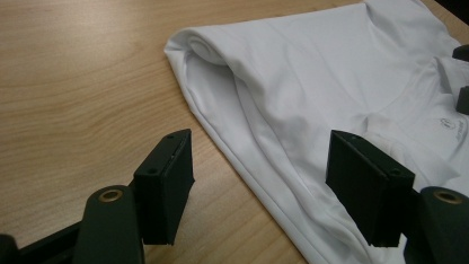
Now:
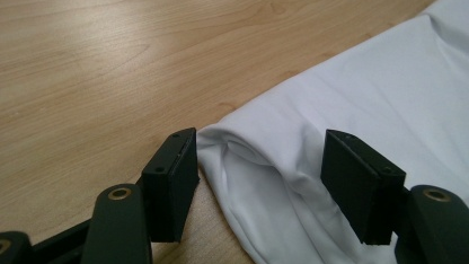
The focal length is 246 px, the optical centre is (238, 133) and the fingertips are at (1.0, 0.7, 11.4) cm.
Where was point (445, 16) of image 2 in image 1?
[375, 4]
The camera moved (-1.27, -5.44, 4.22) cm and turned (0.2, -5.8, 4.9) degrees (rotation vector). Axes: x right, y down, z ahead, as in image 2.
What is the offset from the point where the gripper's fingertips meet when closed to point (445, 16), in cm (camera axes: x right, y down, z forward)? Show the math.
Match in image 1: (375, 4)
Lens distortion: small
Corrected for the turn = (375, 4) rotated by (-0.2, 5.8, -4.9) degrees = (397, -16)
Disparity in x = 397 − 445 = -48 px
Pixels from centre = 397 − 238 = 159 px
Depth = (focal length × move right − pixels from centre × move ahead) / disparity = (246 × (-1.27) − 159 × 4.22) / (-48) = (-312.42 − 670.98) / (-48) = -983.4 / (-48) = 20.5 cm
Right of the camera ≈ 17.4 cm
Down from the camera ≈ -9.9 cm
Offset = (right, down, depth) − fingertips = (17.4, -9.9, 20.5) − (1.0, 0.7, 11.4) = (16.4, -10.6, 9.1) cm
Between the fingers? no
